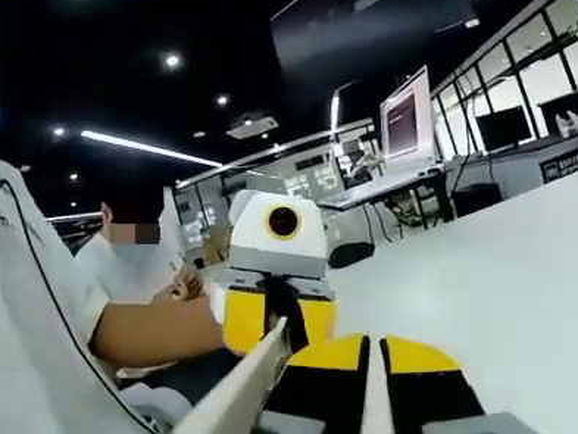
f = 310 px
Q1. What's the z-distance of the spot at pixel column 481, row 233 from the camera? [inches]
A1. 18

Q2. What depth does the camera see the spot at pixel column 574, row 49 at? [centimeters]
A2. 188

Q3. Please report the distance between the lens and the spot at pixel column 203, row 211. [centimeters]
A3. 613

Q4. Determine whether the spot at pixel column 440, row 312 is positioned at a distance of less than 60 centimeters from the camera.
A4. yep

